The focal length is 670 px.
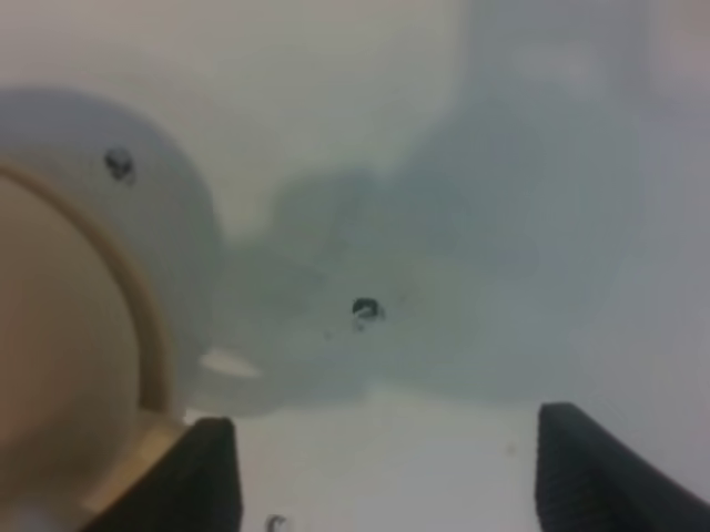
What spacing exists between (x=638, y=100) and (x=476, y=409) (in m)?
0.095

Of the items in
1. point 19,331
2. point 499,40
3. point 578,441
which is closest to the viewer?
point 578,441

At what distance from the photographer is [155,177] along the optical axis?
0.540ft

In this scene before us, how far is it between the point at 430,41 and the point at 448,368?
8.6 cm

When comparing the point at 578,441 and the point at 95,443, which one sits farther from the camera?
the point at 95,443

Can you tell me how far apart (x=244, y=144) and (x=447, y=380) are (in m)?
0.081

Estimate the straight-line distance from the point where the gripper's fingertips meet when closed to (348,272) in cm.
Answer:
6.2

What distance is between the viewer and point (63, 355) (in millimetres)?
155

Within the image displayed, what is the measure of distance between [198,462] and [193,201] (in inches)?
3.30

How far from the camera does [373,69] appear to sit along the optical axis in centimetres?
17.2

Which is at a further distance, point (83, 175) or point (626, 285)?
point (626, 285)

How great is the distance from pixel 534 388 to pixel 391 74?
0.092 meters

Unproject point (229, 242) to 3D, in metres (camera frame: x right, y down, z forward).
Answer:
(-0.031, -0.007, 0.168)

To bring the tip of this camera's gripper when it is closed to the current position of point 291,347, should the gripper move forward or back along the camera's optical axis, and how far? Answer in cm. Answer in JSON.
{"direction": "forward", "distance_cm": 5.2}

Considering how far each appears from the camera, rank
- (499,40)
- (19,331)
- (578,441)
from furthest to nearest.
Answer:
(499,40)
(19,331)
(578,441)

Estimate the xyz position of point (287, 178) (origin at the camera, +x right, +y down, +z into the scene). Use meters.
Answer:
(-0.017, -0.023, 0.170)

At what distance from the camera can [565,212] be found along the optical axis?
18.2 centimetres

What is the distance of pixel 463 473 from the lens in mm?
180

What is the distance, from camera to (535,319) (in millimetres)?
182

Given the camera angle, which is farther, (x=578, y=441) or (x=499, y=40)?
(x=499, y=40)

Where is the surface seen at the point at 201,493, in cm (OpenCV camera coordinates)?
(-2.2, 3.2, 9.7)

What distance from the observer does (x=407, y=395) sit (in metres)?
0.177

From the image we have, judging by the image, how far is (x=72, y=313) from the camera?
156 millimetres

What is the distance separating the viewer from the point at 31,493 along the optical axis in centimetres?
15.4

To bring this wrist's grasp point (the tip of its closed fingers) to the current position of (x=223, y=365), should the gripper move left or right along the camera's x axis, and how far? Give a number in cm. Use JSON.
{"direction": "left", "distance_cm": 3.8}

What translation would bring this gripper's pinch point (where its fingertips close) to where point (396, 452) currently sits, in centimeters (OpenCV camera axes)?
(0.6, 1.8, 5.8)

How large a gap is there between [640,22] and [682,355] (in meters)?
0.092
